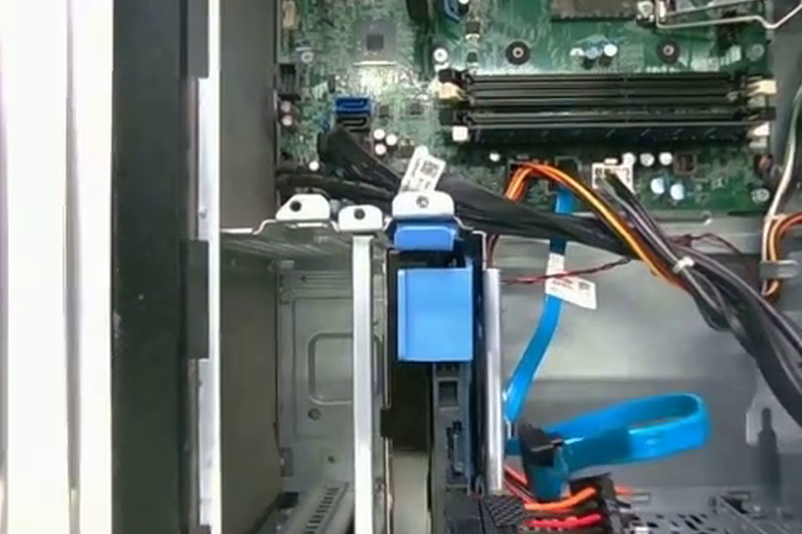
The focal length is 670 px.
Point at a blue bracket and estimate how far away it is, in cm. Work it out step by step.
Location: (653, 428)
Edges: (525, 465), (708, 424)
Span in pixels = sqrt((708 - 525)^2 + (465 - 424)^2) = 188 px
Actual span: about 5.6 cm
Distance from the camera = focal length * actual span / span in pixels = 670 * 5.6 / 188 = 20.0 cm
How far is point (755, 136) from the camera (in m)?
0.31
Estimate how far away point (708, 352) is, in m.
0.34
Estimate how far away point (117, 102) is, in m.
0.18
